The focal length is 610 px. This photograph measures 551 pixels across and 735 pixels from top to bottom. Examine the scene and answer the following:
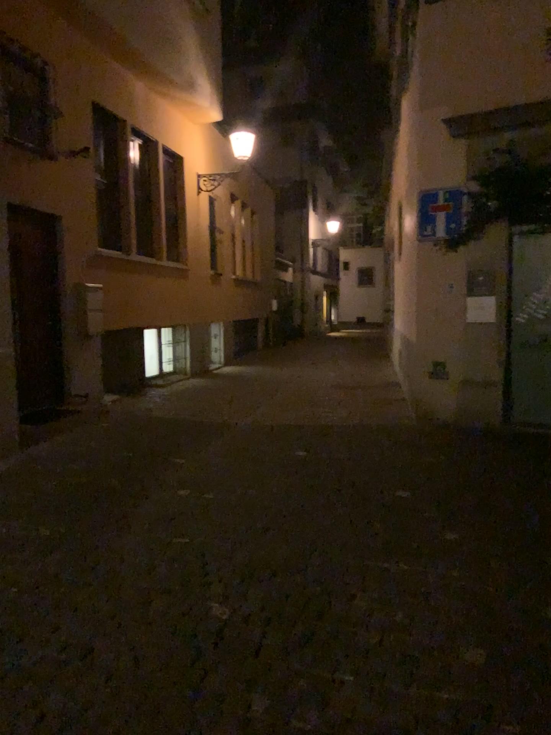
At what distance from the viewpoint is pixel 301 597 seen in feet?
10.1

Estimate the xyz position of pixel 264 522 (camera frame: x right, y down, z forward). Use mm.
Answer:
(-68, 1083, 4051)

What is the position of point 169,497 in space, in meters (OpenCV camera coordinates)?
(-0.79, 1.04, 4.60)

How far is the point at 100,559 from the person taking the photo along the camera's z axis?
352 centimetres

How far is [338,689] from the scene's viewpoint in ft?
7.87

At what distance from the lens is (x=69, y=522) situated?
406cm

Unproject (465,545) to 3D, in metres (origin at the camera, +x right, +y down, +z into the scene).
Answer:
(1.13, 1.10, 3.61)

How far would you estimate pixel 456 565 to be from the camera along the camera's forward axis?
3367 mm

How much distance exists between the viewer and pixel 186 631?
2.80m

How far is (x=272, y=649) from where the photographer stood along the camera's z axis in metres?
2.66

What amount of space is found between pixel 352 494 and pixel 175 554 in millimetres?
1518

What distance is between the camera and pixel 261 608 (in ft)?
9.78

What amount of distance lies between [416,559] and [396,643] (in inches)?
32.2

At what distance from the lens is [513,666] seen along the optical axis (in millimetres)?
2496

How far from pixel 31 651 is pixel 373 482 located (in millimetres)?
2839
